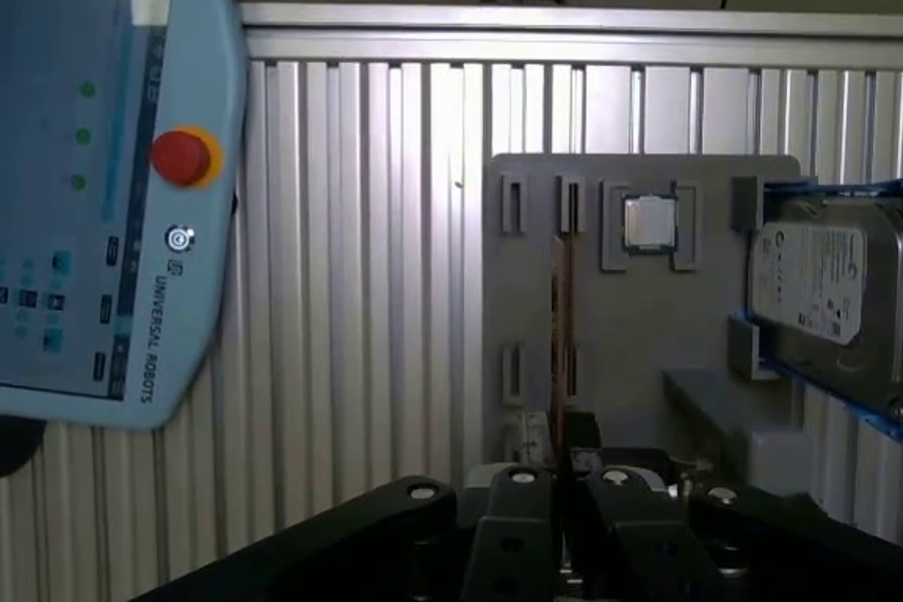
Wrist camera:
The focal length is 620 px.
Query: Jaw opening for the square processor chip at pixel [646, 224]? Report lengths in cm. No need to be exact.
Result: 3 cm
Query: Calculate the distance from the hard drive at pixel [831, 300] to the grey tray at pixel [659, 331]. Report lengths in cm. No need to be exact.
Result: 12 cm
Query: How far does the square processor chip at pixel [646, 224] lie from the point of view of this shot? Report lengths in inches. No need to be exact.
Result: 16 in
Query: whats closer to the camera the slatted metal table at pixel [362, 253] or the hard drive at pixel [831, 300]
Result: the hard drive
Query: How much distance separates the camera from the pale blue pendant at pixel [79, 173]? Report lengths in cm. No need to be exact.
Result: 37 cm
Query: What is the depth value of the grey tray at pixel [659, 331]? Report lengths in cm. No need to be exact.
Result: 41 cm
